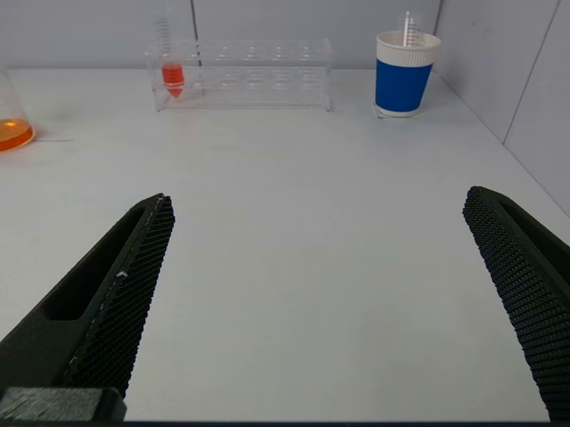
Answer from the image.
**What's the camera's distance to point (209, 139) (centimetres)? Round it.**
46 cm

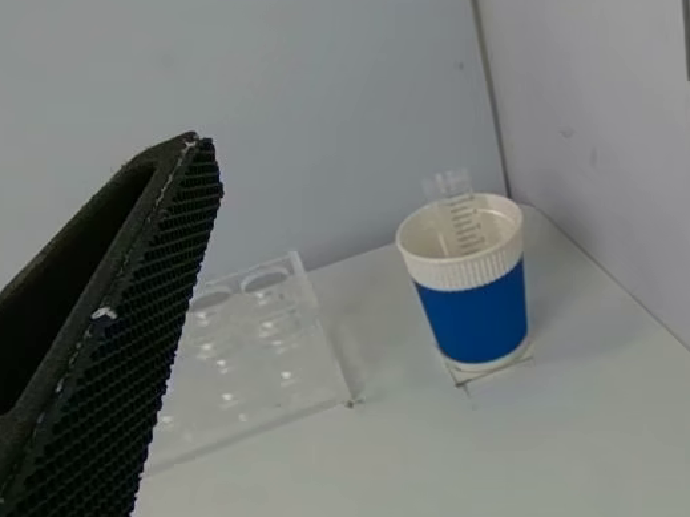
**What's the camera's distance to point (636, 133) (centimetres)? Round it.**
47 cm

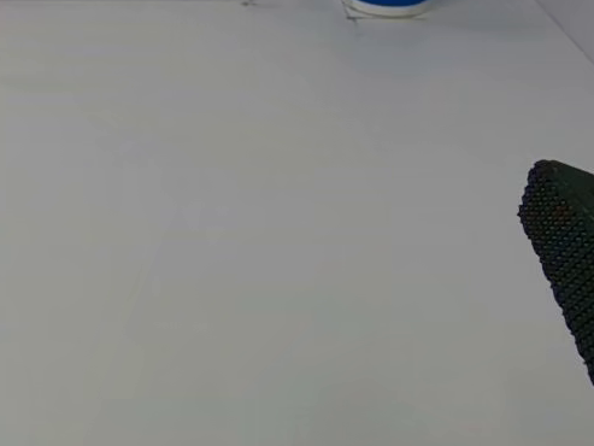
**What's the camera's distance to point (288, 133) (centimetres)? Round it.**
40 cm

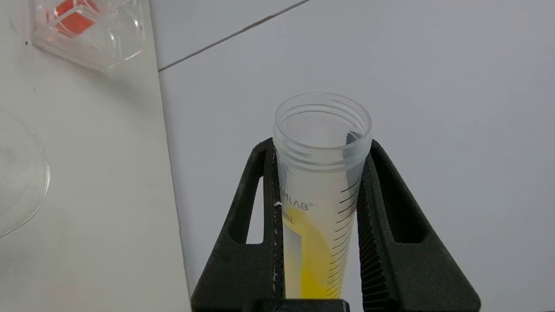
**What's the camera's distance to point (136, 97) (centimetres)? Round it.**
43 cm

